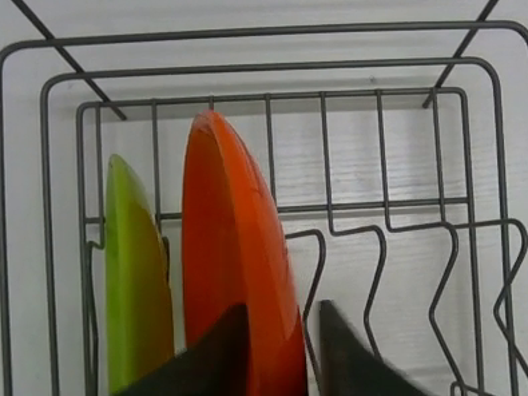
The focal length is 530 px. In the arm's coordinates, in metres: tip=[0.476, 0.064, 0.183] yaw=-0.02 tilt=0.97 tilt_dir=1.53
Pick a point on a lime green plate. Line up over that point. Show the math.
Lime green plate: at (141, 333)
Where the gripper would land: (283, 312)
Gap right in the picture ≈ -0.043 m
Gap up in the picture ≈ -0.007 m
Picture right, in the arm's axes = (cos(yaw), sin(yaw)) = (cos(-0.02), sin(-0.02)) = (1.000, -0.020)
Picture up, in the arm's axes = (-sin(yaw), cos(yaw)) = (0.020, 1.000)
Move = gap right × picture right + gap up × picture up = -0.043 × (1.000, -0.020) + (-0.007) × (0.020, 1.000) = (-0.043, -0.006) m
Target = tip + move = (0.476, 0.064) + (-0.043, -0.006) = (0.433, 0.058) m
Length of the move = √((-0.043)² + (-0.006)²) = 0.043 m
Lined up already (within 0.02 m)? 0.043 ≥ 0.02, so no
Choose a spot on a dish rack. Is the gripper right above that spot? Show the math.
Dish rack: at (437, 183)
Where the gripper would land: (283, 312)
Gap right in the picture ≈ 0.089 m
Gap up in the picture ≈ 0.068 m
Picture right, in the arm's axes = (cos(yaw), sin(yaw)) = (cos(-0.02), sin(-0.02)) = (1.000, -0.020)
Picture up, in the arm's axes = (-sin(yaw), cos(yaw)) = (0.020, 1.000)
Move = gap right × picture right + gap up × picture up = 0.089 × (1.000, -0.020) + 0.068 × (0.020, 1.000) = (0.090, 0.066) m
Target = tip + move = (0.476, 0.064) + (0.090, 0.066) = (0.566, 0.130) m
Length of the move = √(0.090² + 0.066²) = 0.112 m
Lined up (within 0.02 m)? 0.112 ≥ 0.02, so no
